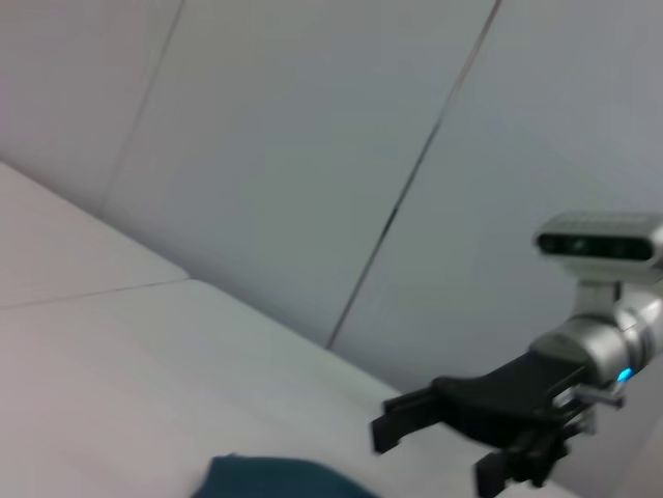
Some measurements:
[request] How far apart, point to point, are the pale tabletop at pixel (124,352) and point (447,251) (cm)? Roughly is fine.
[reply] roughly 41 centimeters
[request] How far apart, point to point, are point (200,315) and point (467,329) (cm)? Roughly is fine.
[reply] roughly 33 centimeters
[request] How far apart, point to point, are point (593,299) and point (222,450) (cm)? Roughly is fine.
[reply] roughly 29 centimeters
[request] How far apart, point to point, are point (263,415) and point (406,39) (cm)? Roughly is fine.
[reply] roughly 49 centimeters
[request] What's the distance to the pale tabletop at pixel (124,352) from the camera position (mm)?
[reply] Roughly 558 millimeters.
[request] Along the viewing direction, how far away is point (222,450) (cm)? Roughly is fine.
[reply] Its depth is about 48 centimeters.
